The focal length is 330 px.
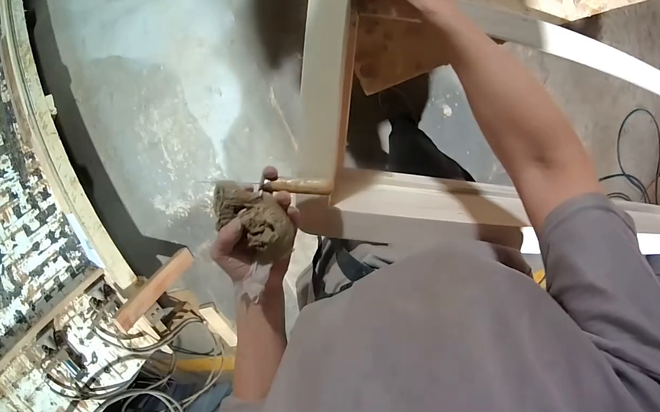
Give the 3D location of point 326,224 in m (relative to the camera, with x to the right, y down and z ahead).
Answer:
(-0.004, 0.025, 0.442)

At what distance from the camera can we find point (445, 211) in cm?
44.4

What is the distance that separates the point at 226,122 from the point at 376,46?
3.492 feet

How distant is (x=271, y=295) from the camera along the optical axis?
1.351 feet

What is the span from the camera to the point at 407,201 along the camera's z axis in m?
0.47

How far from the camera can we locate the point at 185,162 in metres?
1.50

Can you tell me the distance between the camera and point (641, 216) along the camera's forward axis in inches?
14.03

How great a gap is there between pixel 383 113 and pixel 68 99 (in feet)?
6.06

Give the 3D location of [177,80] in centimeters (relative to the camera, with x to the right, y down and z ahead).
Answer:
(-72.9, -56.9, 135.1)

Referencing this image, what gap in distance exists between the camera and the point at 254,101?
1.34m

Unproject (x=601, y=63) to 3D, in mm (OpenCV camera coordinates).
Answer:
(460, -232, 379)

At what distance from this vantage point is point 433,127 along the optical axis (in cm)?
126.8

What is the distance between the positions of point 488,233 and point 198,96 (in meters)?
1.34

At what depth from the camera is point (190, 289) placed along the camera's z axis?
190.1 cm

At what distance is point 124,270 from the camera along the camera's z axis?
1398 millimetres
